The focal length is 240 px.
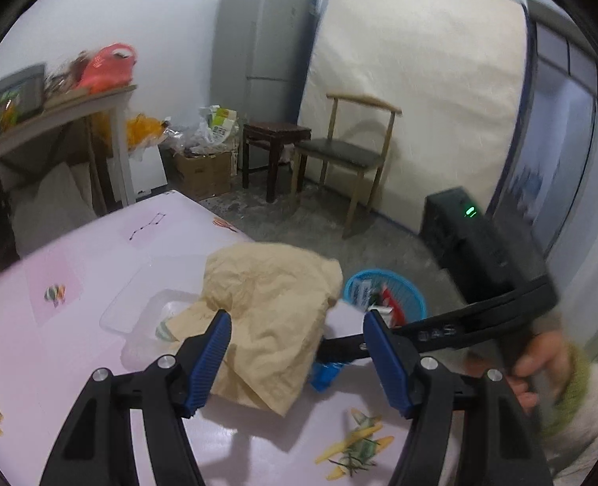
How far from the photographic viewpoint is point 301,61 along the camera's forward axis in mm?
1515

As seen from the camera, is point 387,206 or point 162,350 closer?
point 162,350

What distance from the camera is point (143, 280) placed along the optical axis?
0.853 ft

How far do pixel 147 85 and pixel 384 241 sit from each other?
2.047m

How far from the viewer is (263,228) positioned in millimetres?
1229

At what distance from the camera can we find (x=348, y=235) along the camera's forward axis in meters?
1.284

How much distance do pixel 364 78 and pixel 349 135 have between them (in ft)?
1.385

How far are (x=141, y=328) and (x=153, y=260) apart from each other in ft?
0.373

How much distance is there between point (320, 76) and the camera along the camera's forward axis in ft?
4.771

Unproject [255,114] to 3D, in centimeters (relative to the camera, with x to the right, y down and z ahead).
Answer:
(-30.8, -93.9, 158.2)

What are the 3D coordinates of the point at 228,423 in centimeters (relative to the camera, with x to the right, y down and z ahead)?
(-5.7, 14.4, 15.0)

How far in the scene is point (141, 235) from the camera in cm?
33.2

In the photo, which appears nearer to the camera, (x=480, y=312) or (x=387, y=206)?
(x=480, y=312)

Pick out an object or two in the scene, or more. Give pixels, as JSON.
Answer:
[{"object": "clear plastic container", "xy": [148, 317]}]

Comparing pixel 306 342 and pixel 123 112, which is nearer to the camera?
pixel 306 342

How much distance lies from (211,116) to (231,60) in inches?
19.92

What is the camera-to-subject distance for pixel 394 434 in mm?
150

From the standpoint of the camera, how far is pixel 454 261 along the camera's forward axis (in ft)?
0.458
